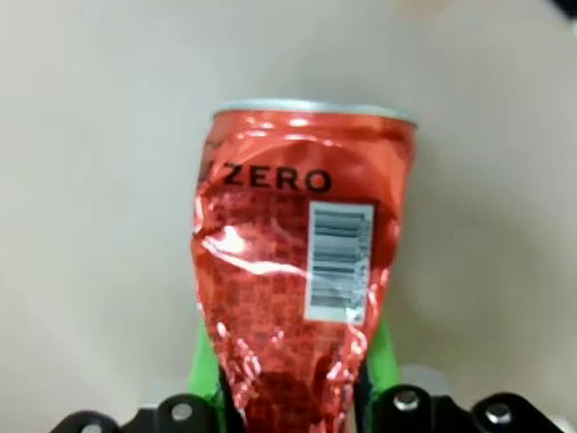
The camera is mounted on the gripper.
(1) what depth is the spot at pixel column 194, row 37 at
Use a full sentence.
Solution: As far as I can tell, the spot at pixel column 194, row 37 is 0.183m from the camera.
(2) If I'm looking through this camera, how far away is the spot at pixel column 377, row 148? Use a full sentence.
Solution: The estimated depth of the spot at pixel column 377, row 148 from the camera is 0.112m.
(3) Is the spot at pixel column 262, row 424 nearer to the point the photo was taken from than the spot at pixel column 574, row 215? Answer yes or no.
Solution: yes
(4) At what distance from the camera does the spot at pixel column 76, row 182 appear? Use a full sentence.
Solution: Seen from the camera, the spot at pixel column 76, row 182 lies at a depth of 0.190m.
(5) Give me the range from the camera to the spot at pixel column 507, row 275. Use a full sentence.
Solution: The distance between the camera and the spot at pixel column 507, row 275 comes out to 0.183m.
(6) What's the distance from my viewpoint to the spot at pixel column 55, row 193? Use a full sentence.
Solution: The distance between the camera and the spot at pixel column 55, row 193 comes out to 0.191m.
